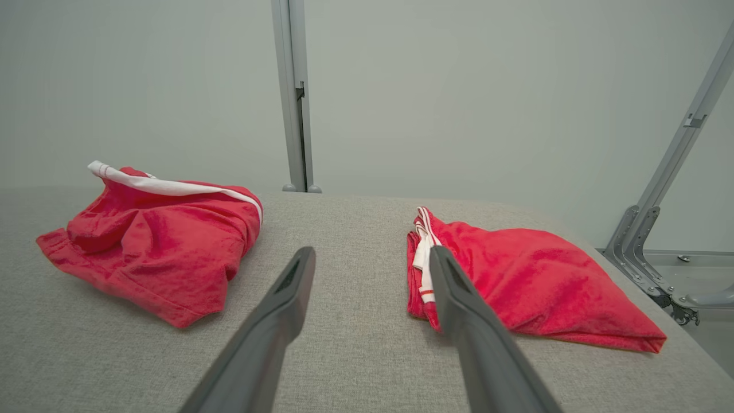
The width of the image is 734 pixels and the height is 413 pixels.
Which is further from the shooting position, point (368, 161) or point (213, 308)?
point (368, 161)

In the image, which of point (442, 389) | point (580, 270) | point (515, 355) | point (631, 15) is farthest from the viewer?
point (631, 15)

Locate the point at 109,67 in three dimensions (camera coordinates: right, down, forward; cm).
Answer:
(-64.2, -39.7, 66.7)

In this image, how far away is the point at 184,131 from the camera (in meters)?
0.743

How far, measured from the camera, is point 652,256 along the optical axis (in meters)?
0.931

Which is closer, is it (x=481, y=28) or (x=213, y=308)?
(x=213, y=308)

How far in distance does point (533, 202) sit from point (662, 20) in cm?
50.2

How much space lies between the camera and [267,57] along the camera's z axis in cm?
66.3

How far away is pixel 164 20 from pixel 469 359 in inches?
35.38

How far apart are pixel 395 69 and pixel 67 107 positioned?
872 mm

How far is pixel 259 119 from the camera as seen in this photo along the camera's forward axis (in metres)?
0.728

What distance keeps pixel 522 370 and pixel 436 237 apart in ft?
0.848

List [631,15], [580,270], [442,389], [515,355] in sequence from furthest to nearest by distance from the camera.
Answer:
1. [631,15]
2. [580,270]
3. [442,389]
4. [515,355]

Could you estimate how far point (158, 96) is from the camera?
70.2cm

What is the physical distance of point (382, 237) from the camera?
1.144 ft

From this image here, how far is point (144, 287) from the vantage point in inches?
7.96

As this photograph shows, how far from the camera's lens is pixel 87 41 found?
0.637 m

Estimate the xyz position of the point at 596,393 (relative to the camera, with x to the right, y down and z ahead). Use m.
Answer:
(0.165, 0.120, 0.197)

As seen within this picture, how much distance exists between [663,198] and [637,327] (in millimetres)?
915

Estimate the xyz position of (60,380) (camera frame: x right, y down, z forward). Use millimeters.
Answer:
(-207, 103, 177)

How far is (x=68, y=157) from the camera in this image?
2.562ft

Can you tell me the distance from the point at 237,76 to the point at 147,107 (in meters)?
0.263
